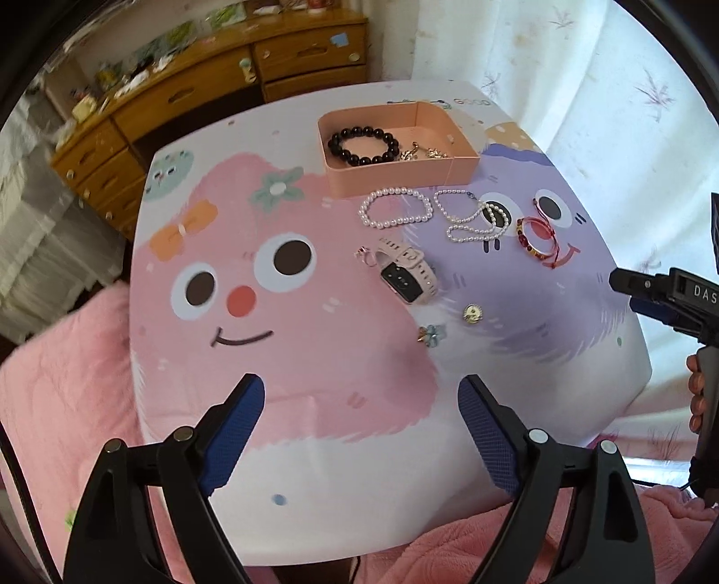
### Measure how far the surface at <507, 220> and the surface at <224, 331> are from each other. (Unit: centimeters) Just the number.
34.3

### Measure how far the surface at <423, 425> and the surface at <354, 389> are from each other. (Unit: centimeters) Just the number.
7.1

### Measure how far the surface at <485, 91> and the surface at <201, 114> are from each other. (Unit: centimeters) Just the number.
81.2

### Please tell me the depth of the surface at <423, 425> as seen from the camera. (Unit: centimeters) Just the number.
22.7

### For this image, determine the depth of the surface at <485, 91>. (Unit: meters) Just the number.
0.398

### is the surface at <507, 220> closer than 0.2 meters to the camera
No

